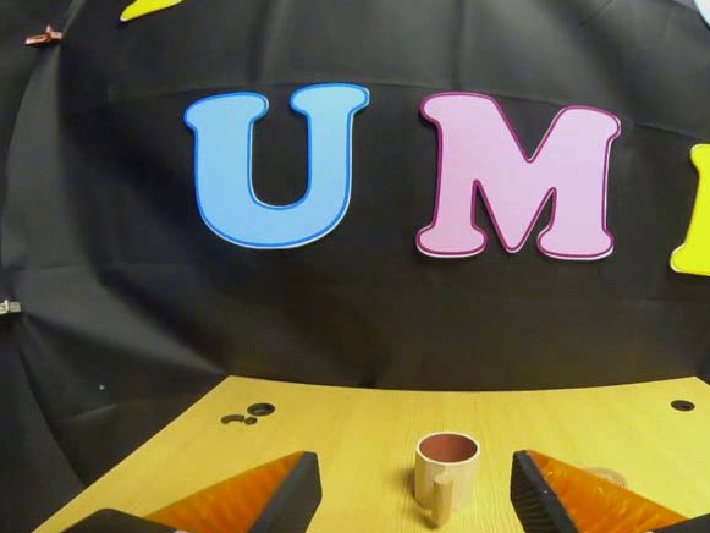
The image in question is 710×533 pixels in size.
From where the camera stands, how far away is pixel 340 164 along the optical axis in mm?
614

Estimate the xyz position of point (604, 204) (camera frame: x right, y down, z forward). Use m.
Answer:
(0.422, -0.128, 0.567)

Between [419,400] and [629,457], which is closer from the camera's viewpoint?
[629,457]

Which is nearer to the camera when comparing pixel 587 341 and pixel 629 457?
pixel 629 457

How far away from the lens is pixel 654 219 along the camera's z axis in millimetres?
556

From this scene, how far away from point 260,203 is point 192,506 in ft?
1.942

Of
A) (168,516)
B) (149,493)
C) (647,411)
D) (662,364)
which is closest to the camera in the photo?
(168,516)

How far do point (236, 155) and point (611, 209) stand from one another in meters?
0.656

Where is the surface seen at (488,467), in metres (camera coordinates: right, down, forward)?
(0.182, 0.331, 0.472)

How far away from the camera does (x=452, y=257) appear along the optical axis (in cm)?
63.9

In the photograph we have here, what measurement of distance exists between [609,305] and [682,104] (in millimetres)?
474

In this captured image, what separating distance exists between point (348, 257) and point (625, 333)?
0.562 meters

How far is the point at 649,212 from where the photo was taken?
0.554 m

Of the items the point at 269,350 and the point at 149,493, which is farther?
the point at 269,350

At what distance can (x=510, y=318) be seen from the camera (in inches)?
25.98

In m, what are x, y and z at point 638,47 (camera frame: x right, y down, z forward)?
(0.488, -0.474, 0.465)

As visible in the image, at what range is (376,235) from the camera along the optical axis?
2.128 ft

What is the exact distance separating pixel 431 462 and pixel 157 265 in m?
0.626

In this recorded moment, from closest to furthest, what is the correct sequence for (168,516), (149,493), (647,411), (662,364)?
1. (168,516)
2. (149,493)
3. (647,411)
4. (662,364)

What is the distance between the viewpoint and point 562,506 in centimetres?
8.9

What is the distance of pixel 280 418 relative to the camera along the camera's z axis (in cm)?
64.1

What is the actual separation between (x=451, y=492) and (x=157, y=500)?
15.10 inches

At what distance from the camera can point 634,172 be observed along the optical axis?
1.777 ft
